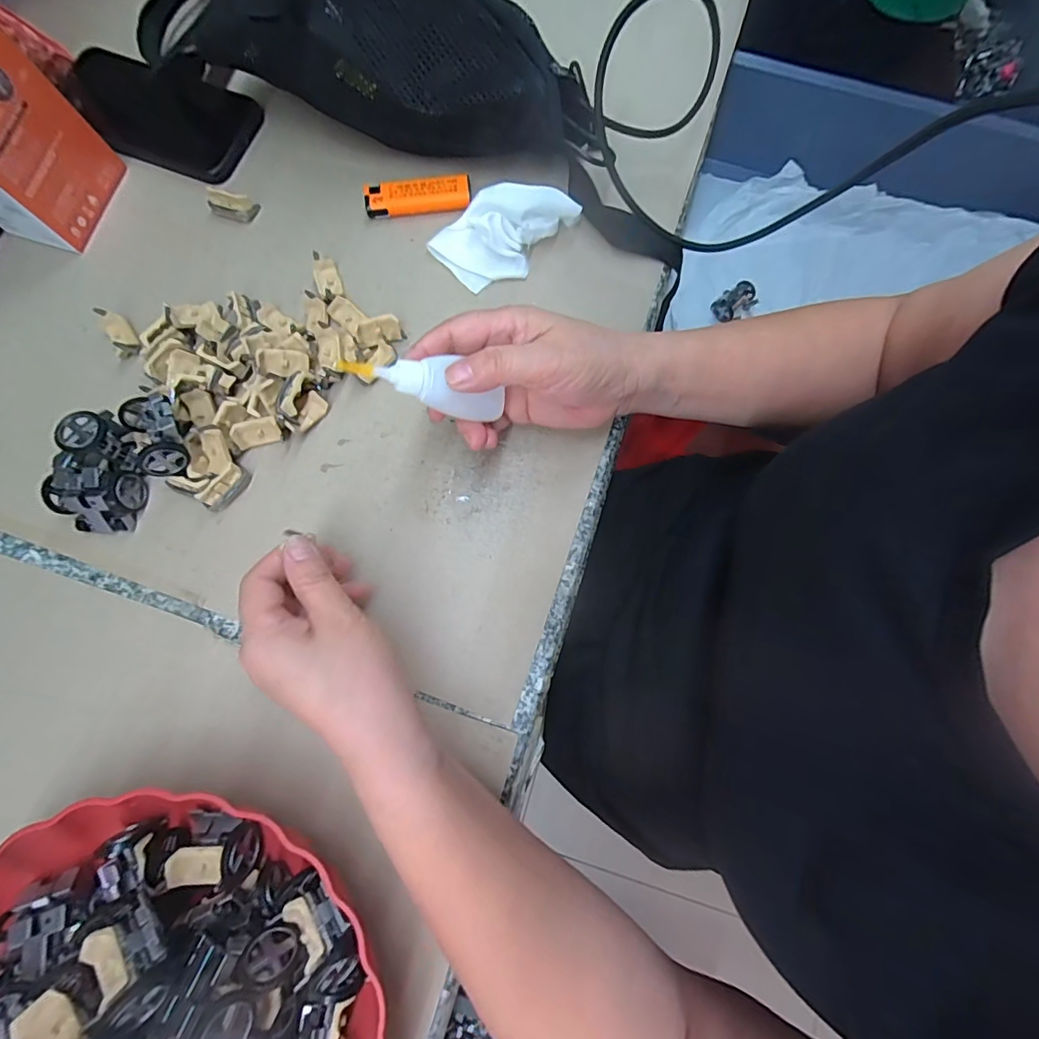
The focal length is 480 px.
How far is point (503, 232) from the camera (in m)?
0.334
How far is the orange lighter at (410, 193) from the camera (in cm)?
37.0
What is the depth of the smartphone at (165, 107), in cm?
39.5
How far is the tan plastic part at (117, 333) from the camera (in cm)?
34.9
